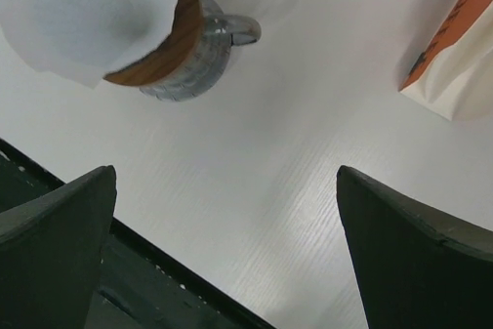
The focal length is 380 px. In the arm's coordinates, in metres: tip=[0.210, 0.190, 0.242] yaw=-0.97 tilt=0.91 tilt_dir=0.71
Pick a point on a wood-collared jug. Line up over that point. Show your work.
Wood-collared jug: pixel (185, 70)
Going straight down, the gripper lands at: (261, 151)
Error right in the image ≈ -0.052 m
Error up in the image ≈ 0.066 m
Image right, in the arm's axes = (cos(yaw), sin(yaw)) = (cos(-0.97), sin(-0.97)) = (0.565, -0.825)
Image up, in the arm's axes = (-sin(yaw), cos(yaw)) = (0.825, 0.565)
Move = error right * image right + error up * image up = -0.052 * (0.565, -0.825) + 0.066 * (0.825, 0.565) = (0.025, 0.080) m
Target = tip + move = (0.210, 0.190) + (0.025, 0.080) = (0.235, 0.270) m
Distance to move = sqrt(0.025^2 + 0.080^2) = 0.084 m
Lined up to begin with (within 0.02 m)? 0.084 >= 0.02, so no
